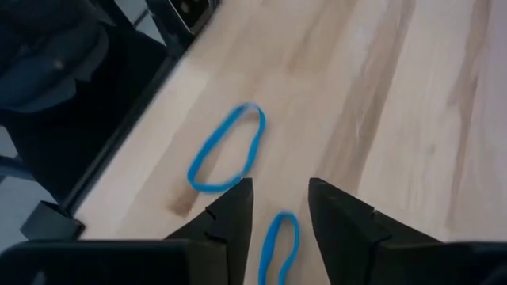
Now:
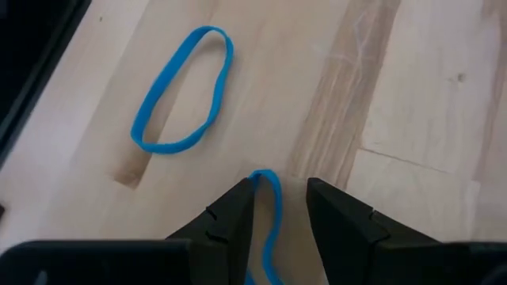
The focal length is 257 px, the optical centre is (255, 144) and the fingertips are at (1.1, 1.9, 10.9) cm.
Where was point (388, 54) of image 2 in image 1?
[378, 131]
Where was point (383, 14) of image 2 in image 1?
[375, 103]
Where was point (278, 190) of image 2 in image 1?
[296, 227]
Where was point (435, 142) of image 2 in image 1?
[414, 195]
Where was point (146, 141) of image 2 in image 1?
[196, 182]
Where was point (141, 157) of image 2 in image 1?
[191, 195]
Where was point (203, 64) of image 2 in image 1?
[243, 129]
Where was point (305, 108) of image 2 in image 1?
[316, 167]
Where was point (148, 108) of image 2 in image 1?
[201, 157]
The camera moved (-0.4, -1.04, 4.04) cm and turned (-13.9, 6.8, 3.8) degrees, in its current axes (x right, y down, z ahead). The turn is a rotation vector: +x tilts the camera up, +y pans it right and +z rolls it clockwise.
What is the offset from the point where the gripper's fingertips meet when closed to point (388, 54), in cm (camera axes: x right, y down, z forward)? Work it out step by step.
Match in image 1: (378, 131)
Lens distortion: small
Without the rotation = (378, 131) rotated by (13.9, -6.8, -3.8) degrees = (344, 61)
Shift in x = 344 - 388 = -44 px
Pixels from centre = 344 - 255 = 89 px
Depth = (focal length * move right - pixels from centre * move ahead) / shift = (257 * (-0.4) - 89 * 4.04) / (-44) = (-102.8 - 359.56) / (-44) = -462.36 / (-44) = 10.5 cm
Right of the camera = (x - centre x) * depth / focal length = (388 - 255) * 10.5 / 257 = 5.4 cm
Down from the camera = (y - centre y) * depth / focal length = (54 - 144) * 10.5 / 257 = -3.7 cm
From the fingertips = (right, down, depth) - fingertips = (5.4, -3.7, 10.5) - (1.1, 1.9, 10.9) = (4.3, -5.6, -0.4) cm
If I closed now, would that point be between the fingertips? no
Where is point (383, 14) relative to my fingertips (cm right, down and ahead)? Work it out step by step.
Match in image 1: (375, 103)
Lens distortion: small
Without the rotation = (375, 103) rotated by (13.9, -6.8, -3.8) degrees = (342, 31)
Shift in x = 342 - 383 = -41 px
Pixels from centre = 342 - 255 = 87 px
Depth = (focal length * move right - pixels from centre * move ahead) / shift = (257 * (-0.4) - 87 * 4.04) / (-41) = (-102.8 - 351.48) / (-41) = -454.28 / (-41) = 11.1 cm
Right of the camera = (x - centre x) * depth / focal length = (383 - 255) * 11.1 / 257 = 5.5 cm
Down from the camera = (y - centre y) * depth / focal length = (14 - 144) * 11.1 / 257 = -5.6 cm
From the fingertips = (right, down, depth) - fingertips = (5.5, -5.6, 11.1) - (1.1, 1.9, 10.9) = (4.4, -7.5, 0.2) cm
If I closed now, would that point be between the fingertips? no
